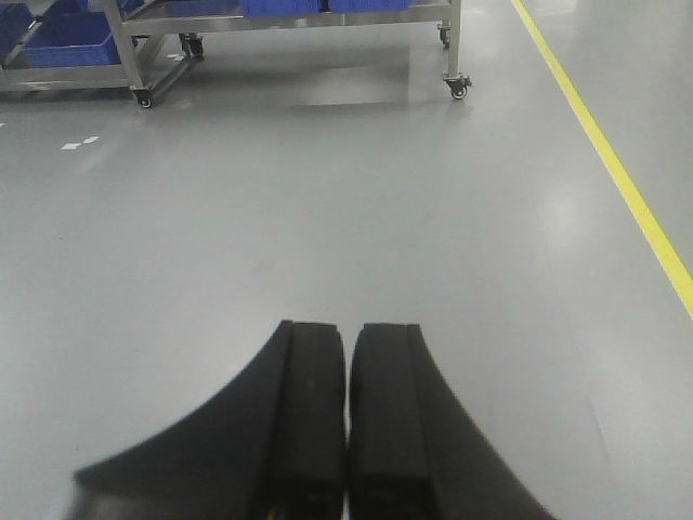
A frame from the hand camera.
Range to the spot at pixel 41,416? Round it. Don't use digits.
one hundred eighteen centimetres
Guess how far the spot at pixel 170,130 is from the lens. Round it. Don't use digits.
two hundred thirty-two centimetres
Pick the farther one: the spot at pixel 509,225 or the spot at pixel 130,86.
the spot at pixel 130,86
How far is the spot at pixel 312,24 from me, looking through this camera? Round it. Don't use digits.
two hundred sixteen centimetres
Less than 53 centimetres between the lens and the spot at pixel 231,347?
no
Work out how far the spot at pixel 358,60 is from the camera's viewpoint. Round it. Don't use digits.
two hundred eighty-five centimetres
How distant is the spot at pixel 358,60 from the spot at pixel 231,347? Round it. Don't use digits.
two hundred centimetres
